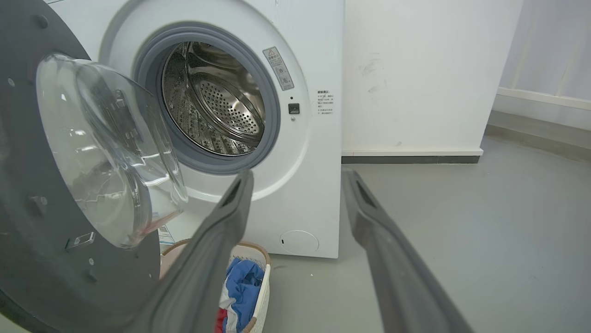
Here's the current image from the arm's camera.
(1) Next, the distance between the surface at column 198, row 106 and the surface at column 276, row 40. Tell me briefly.
Solution: They're about 0.579 m apart.
(2) Which is nearer to the camera, would you say: the surface at column 459, row 145 or the surface at column 311, row 171? Tell me briefly.
Solution: The nearer one is the surface at column 311, row 171.
(3) Which of the two, the surface at column 276, row 146 or the surface at column 198, row 106, is further from the camera? Tell me briefly.
Solution: the surface at column 198, row 106
